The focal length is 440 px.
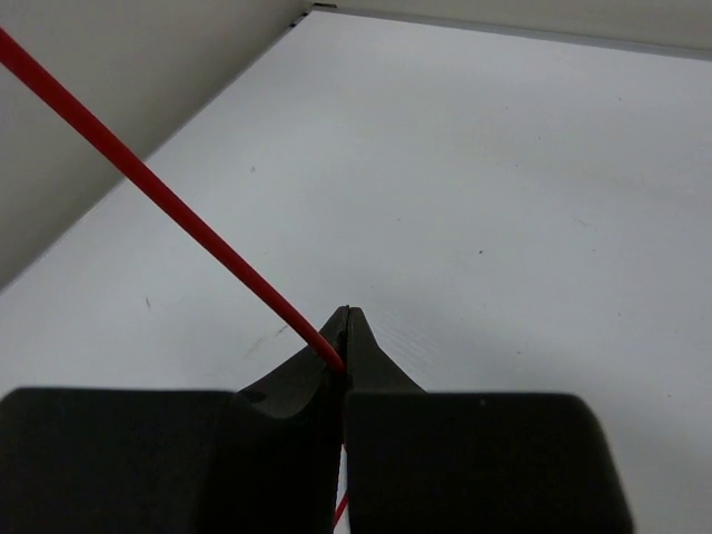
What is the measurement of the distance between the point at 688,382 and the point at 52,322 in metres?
0.517

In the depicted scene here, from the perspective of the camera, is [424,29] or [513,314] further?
[424,29]

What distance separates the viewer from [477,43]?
0.490 metres

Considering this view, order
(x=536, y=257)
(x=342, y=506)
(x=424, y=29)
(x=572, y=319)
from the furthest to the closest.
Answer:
(x=424, y=29) → (x=536, y=257) → (x=572, y=319) → (x=342, y=506)

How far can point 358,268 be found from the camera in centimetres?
35.8

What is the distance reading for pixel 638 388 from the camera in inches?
10.12

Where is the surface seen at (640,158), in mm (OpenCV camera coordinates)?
(221, -85, 349)

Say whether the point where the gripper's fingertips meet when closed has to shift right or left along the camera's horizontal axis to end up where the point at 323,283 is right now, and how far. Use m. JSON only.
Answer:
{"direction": "left", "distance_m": 0.029}

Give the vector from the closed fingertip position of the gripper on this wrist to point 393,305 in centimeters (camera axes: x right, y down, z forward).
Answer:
(2.6, 1.2, 18.1)

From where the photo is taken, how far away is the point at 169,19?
1.757 ft

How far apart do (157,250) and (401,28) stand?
39.9 centimetres

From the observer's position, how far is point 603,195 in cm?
33.8

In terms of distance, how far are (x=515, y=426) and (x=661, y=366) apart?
0.943 feet

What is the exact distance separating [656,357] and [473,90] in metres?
0.306

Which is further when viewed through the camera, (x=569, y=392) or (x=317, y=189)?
(x=317, y=189)

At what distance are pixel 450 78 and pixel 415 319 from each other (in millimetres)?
289

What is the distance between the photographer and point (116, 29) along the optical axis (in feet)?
1.626

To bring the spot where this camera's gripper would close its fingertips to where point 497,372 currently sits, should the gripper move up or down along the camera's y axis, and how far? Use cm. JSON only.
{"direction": "down", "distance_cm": 5.1}

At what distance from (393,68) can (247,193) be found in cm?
22.5

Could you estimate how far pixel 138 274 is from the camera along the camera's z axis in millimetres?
422

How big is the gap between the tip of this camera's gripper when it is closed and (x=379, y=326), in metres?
0.177

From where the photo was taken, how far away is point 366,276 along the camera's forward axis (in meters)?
0.351

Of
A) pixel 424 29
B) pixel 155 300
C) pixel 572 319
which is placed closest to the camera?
pixel 572 319

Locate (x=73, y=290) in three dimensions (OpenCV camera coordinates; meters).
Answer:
(-0.293, 0.027, 0.433)

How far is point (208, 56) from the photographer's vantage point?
592 millimetres

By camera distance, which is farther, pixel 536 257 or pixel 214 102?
pixel 214 102

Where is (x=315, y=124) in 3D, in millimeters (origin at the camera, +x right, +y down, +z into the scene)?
(-56, -154, 482)
